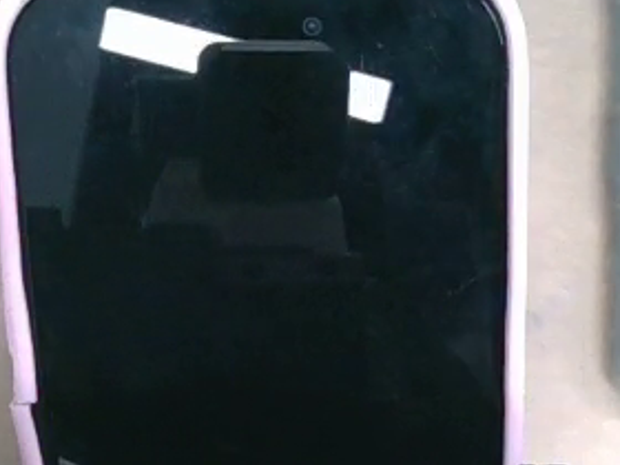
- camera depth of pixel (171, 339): 129 mm.
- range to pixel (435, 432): 135 mm.
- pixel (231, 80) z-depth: 126 mm.
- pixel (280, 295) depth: 130 mm.
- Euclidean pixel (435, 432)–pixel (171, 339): 40 mm.
